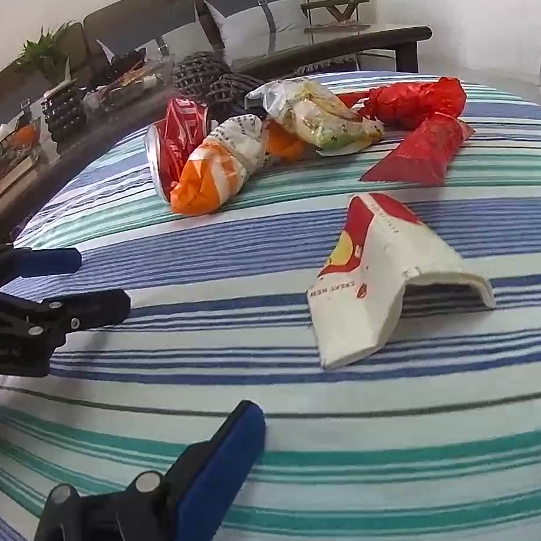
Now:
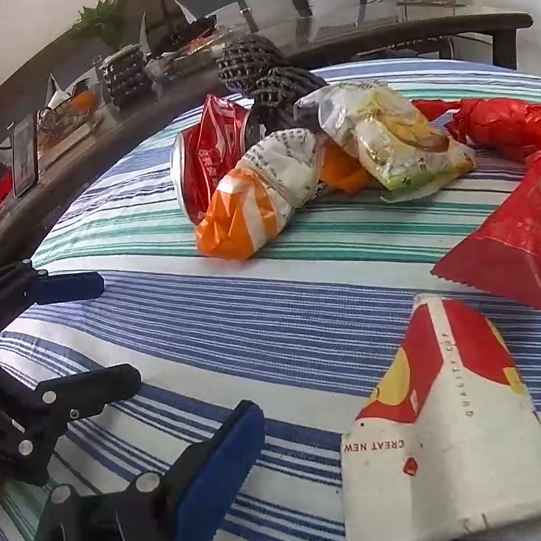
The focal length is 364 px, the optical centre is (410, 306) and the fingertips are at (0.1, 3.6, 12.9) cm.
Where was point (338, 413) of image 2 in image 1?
[303, 282]
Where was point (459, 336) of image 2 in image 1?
[384, 203]
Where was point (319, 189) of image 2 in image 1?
[266, 159]
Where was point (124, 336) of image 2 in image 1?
[109, 285]
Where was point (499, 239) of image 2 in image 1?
[404, 155]
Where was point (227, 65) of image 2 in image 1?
[183, 76]
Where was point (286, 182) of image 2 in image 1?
[242, 151]
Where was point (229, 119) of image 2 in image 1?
[190, 115]
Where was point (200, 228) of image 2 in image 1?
[175, 191]
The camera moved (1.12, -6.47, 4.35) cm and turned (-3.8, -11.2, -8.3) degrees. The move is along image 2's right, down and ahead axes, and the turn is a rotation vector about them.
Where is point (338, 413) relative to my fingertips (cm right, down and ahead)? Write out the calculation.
Same point in image 1: (303, 282)
Lens distortion: small
Corrected for the turn = (303, 282) rotated by (3.8, 11.2, 8.3) degrees = (382, 249)
Parallax in y = 249 - 413 = -164 px
Pixels from centre = 249 - 306 = -57 px
Depth = (focal length * move down - pixels from centre * move ahead) / parallax = (364 * (-6.47) - (-57) * 4.35) / (-164) = (-2355.08 - (-247.95)) / (-164) = -2107.13 / (-164) = 12.8 cm
Right of the camera: about -2.7 cm
Down from the camera: about 4.0 cm
Offset = (right, down, depth) - fingertips = (-2.7, 4.0, 12.8) - (0.1, 3.6, 12.9) = (-2.8, 0.4, -0.1) cm
Would closing now pinch that exact spot? maybe
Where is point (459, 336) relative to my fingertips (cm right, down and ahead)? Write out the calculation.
Same point in image 1: (384, 203)
Lens distortion: small
Corrected for the turn = (384, 203) rotated by (3.8, 11.2, 8.3) degrees = (473, 178)
Parallax in y = 178 - 336 = -158 px
Pixels from centre = 178 - 306 = -128 px
Depth = (focal length * move down - pixels from centre * move ahead) / parallax = (364 * (-6.47) - (-128) * 4.35) / (-158) = (-2355.08 - (-556.8)) / (-158) = -1798.28 / (-158) = 11.4 cm
Right of the camera = (x - centre x) * depth / focal length = (459 - 410) * 11.4 / 364 = 1.5 cm
Down from the camera = (y - centre y) * depth / focal length = (336 - 306) * 11.4 / 364 = 0.9 cm
Offset = (right, down, depth) - fingertips = (1.5, 0.9, 11.4) - (0.1, 3.6, 12.9) = (1.4, -2.7, -1.5) cm
Would closing now pinch that exact spot? no
